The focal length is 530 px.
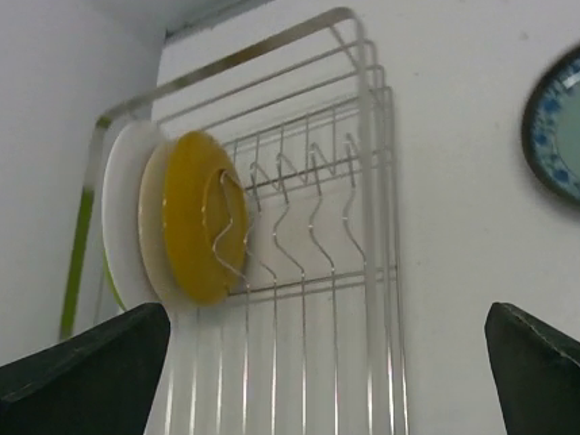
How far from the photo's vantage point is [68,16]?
2.470 ft

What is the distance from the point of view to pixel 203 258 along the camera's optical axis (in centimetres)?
42.0

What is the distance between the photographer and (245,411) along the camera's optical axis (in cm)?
45.4

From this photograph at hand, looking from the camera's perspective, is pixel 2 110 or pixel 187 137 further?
pixel 2 110

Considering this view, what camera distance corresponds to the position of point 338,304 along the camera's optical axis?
44.4 centimetres

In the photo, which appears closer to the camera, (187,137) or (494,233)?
(494,233)

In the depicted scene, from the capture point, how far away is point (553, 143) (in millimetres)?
381

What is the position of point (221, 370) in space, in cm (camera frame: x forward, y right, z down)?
(48.5, -6.4, 14.0)

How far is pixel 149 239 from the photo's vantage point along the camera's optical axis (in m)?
0.405

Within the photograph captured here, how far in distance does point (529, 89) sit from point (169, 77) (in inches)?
17.90

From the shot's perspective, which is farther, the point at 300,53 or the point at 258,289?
the point at 300,53

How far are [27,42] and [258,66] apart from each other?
306mm

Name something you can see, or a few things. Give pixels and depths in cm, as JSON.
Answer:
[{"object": "dish rack", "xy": [375, 331], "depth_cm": 41.8}]

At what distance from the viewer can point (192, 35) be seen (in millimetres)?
712

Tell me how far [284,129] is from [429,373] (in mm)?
289

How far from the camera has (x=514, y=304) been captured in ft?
1.203

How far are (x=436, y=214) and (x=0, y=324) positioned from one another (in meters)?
0.492

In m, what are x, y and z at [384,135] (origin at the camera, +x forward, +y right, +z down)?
(0.482, 0.085, -0.076)
